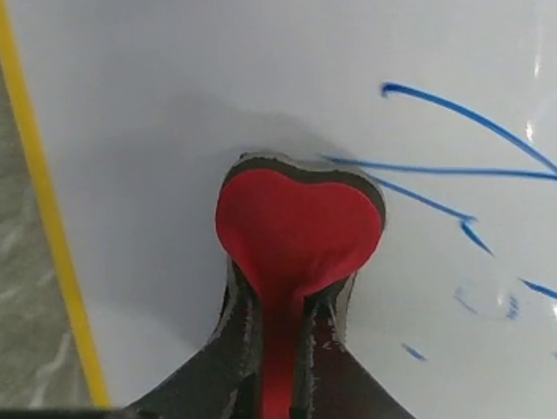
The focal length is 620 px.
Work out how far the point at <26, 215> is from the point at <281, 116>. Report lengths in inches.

around 3.5 in

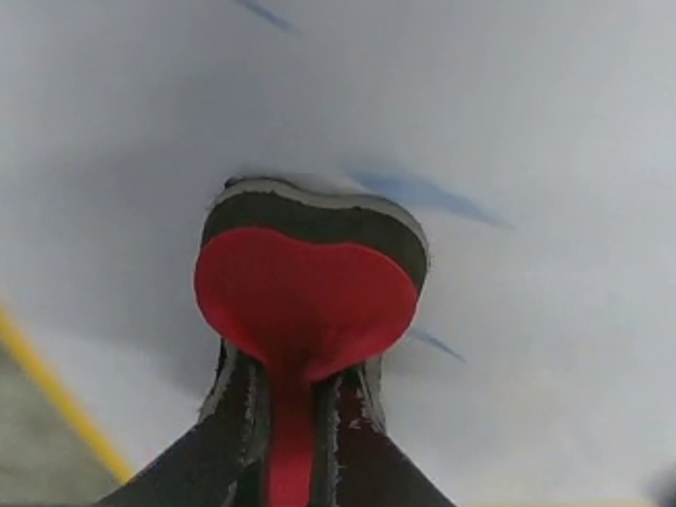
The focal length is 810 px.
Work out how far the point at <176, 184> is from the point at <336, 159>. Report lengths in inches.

around 1.2 in

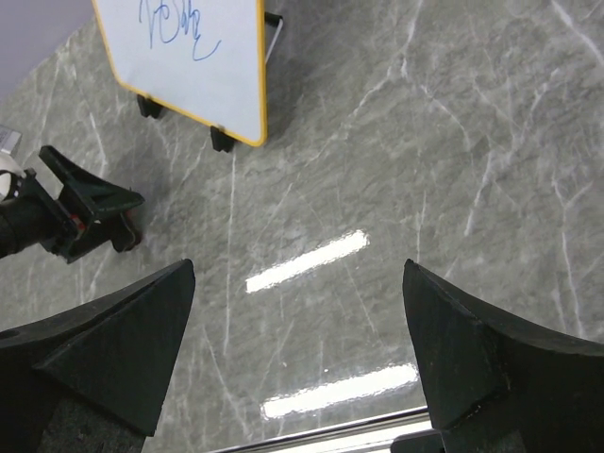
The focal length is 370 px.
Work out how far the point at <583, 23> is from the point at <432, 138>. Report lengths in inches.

around 6.2 in

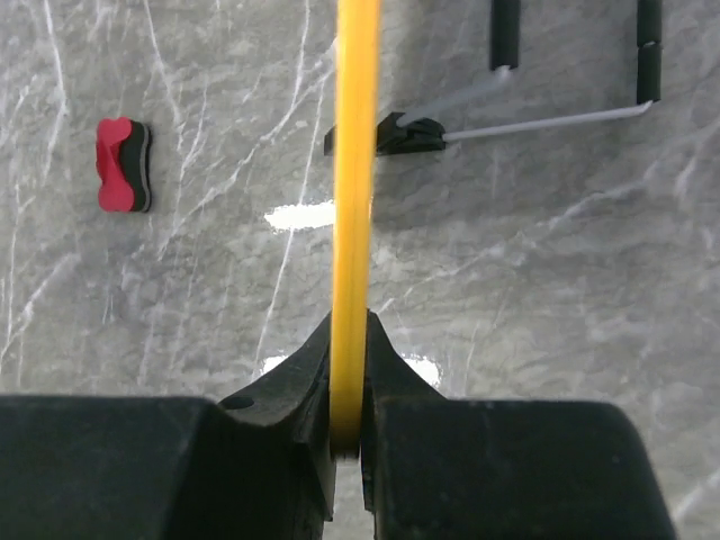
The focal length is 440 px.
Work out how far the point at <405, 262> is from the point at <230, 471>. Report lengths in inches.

around 9.7 in

